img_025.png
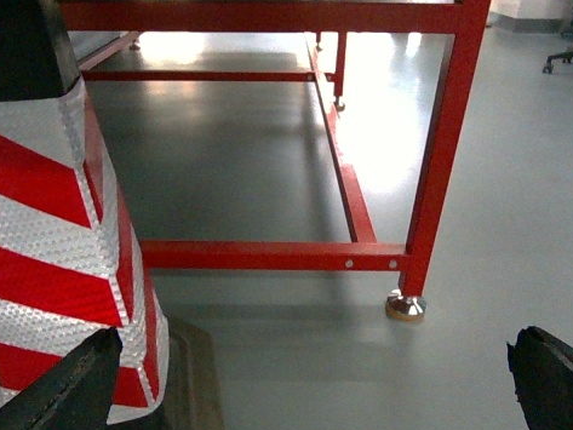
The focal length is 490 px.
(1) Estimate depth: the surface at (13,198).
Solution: Approx. 19.0 inches.
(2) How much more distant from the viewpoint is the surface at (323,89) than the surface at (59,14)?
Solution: Approx. 55.4 inches.
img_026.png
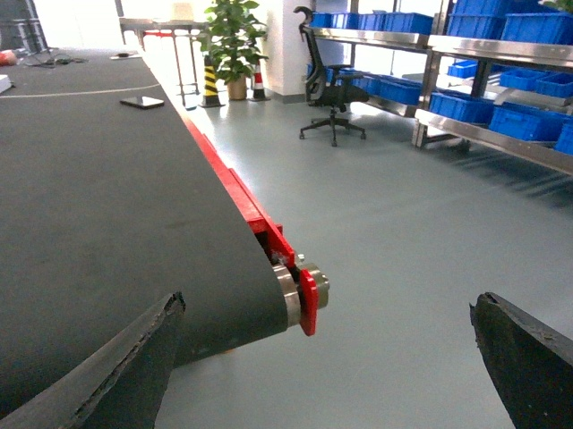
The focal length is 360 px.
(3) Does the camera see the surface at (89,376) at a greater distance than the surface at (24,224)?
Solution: No.
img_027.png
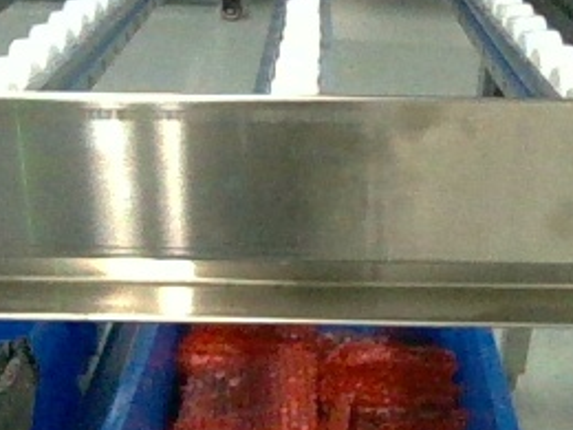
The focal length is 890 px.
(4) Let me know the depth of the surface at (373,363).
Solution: Approx. 36.3 inches.
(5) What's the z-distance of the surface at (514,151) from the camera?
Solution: Approx. 12.8 inches.
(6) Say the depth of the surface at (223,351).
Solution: Approx. 37.4 inches.
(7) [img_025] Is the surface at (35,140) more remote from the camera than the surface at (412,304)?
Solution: No.
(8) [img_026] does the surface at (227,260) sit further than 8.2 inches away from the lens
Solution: Yes.
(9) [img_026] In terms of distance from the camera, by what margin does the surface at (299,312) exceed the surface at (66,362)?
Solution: Approx. 4.3 inches.
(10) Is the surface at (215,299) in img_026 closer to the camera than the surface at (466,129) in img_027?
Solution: No.
